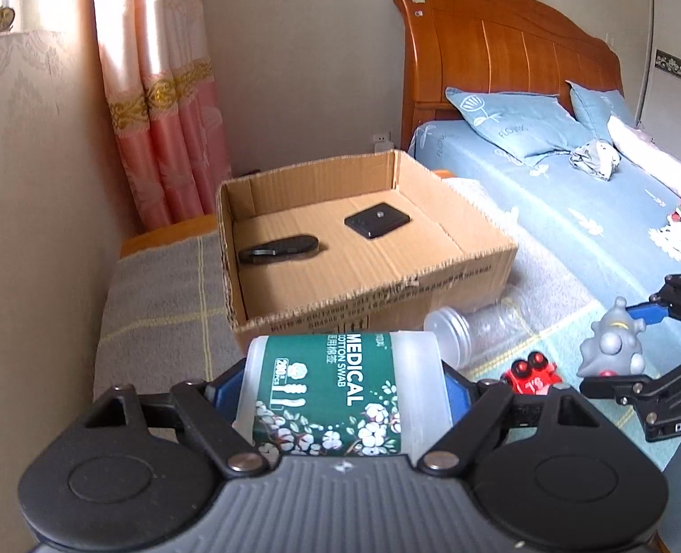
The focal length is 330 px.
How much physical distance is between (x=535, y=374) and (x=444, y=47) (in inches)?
48.05

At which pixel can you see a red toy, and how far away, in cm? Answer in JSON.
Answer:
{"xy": [532, 376], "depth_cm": 22.5}

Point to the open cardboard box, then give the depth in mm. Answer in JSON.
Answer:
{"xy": [436, 271], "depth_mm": 243}

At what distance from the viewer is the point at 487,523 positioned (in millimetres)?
39

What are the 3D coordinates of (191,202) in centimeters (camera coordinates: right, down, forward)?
(-27.4, -13.8, 56.1)

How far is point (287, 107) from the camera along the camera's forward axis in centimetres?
112.2

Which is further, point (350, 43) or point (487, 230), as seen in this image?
point (350, 43)

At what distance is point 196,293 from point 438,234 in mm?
284

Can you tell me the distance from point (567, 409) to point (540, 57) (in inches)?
67.64

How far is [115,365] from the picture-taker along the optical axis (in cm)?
26.3

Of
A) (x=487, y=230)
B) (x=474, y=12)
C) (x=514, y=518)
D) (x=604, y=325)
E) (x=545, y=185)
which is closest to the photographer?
(x=514, y=518)

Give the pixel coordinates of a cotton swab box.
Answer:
(343,396)

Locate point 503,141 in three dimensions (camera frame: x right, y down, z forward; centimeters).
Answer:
(53.5, -44.8, 93.9)

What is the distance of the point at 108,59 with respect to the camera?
333 mm

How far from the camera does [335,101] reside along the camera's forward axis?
3.841ft

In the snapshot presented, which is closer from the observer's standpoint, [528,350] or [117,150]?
[528,350]

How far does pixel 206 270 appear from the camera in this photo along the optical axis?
366 millimetres

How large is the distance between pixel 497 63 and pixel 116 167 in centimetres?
139.5

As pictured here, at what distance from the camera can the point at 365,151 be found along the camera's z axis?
136.3 cm

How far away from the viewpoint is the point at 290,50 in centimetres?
98.3
